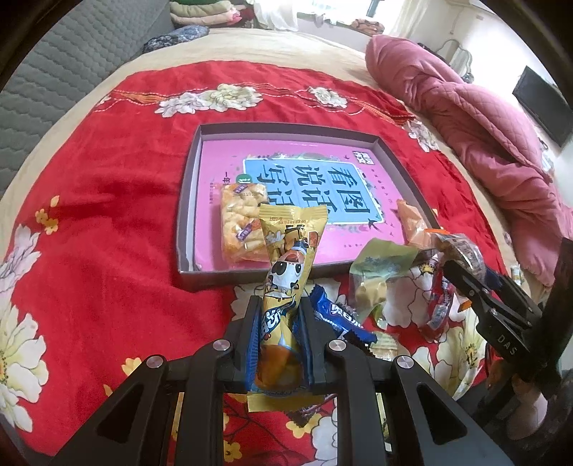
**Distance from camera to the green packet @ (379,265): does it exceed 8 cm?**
Yes.

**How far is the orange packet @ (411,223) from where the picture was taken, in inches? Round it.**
About 10 in from the camera.

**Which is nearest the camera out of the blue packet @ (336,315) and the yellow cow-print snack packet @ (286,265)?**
I'd say the yellow cow-print snack packet.

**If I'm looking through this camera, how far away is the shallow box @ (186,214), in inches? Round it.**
8 in from the camera.

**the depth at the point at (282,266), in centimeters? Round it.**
Somewhere near 11 cm.

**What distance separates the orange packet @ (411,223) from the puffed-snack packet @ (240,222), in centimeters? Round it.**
Somewhere around 21 cm.

